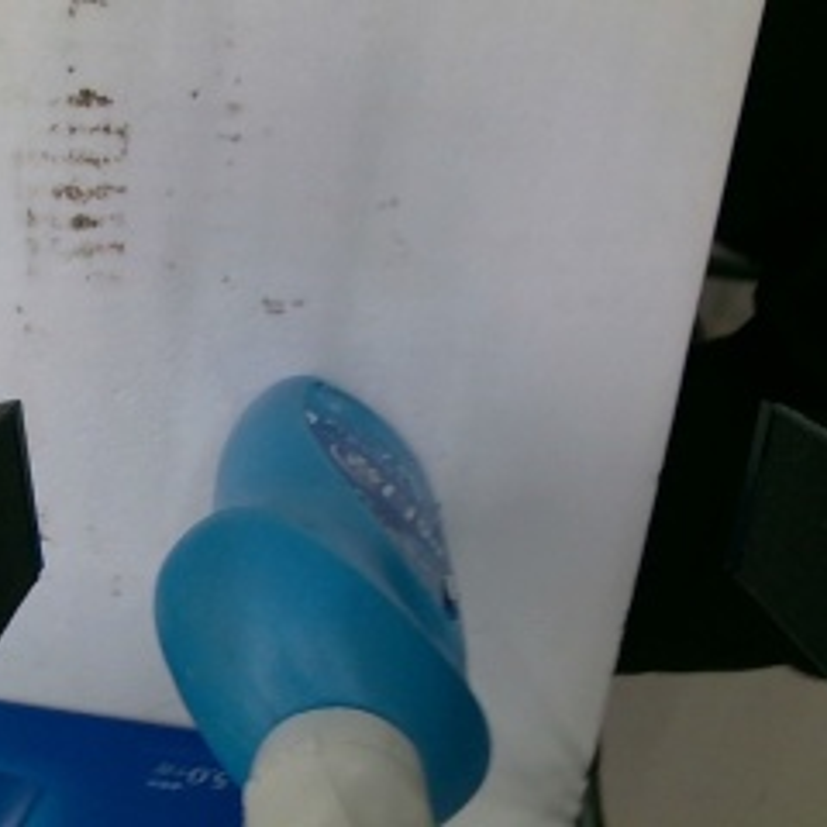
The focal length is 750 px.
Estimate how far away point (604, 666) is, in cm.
33.3
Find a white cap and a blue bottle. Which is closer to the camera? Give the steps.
White cap: at (335, 770), depth ≈ 12.6 cm
Blue bottle: at (304, 594), depth ≈ 15.1 cm
Comparison: 12.6 < 15.1
Closer: white cap
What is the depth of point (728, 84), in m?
0.271
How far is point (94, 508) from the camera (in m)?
0.324
